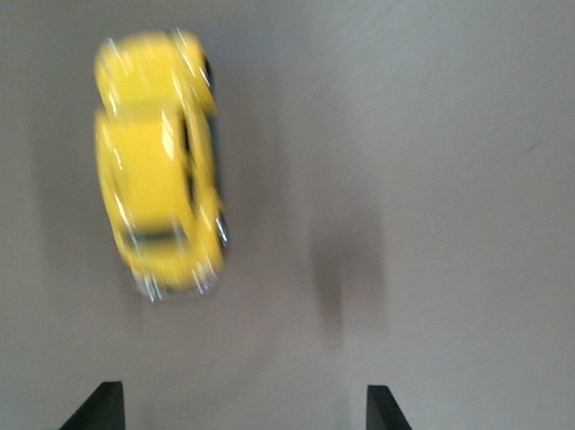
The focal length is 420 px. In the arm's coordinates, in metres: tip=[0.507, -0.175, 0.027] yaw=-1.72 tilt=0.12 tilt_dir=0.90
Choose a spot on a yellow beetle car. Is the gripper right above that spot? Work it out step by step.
Yellow beetle car: at (157, 163)
Spot straight below the gripper: (260, 365)
Gap right in the image ≈ -0.029 m
Gap up in the image ≈ 0.089 m
Image right, in the arm's axes = (cos(yaw), sin(yaw)) = (cos(-1.72), sin(-1.72)) = (-0.149, -0.989)
Image up, in the arm's axes = (-sin(yaw), cos(yaw)) = (0.989, -0.149)
Move = gap right × image right + gap up × image up = -0.029 × (-0.149, -0.989) + 0.089 × (0.989, -0.149) = (0.092, 0.015) m
Target = tip + move = (0.507, -0.175) + (0.092, 0.015) = (0.599, -0.160) m
Length of the move = √(0.092² + 0.015²) = 0.093 m
Lined up (within 0.02 m)? 0.093 ≥ 0.02, so no
